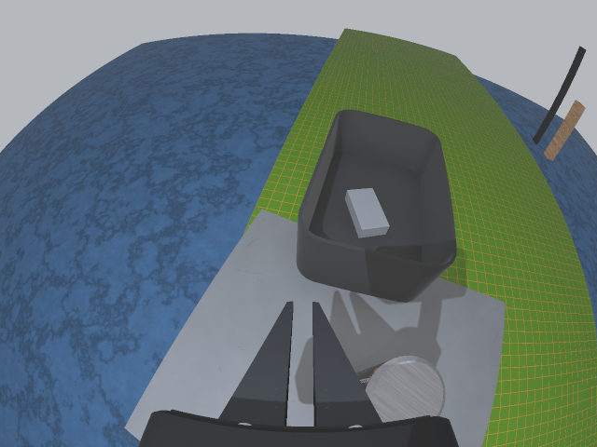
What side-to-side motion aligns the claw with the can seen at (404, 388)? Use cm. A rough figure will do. right by 6
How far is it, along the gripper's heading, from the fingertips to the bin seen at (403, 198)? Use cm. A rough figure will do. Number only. 26
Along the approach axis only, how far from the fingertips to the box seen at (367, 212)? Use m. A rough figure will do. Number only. 0.20
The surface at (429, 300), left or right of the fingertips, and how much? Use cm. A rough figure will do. right by 16
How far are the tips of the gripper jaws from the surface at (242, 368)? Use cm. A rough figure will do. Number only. 15
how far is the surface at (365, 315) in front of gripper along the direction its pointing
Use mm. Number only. 102
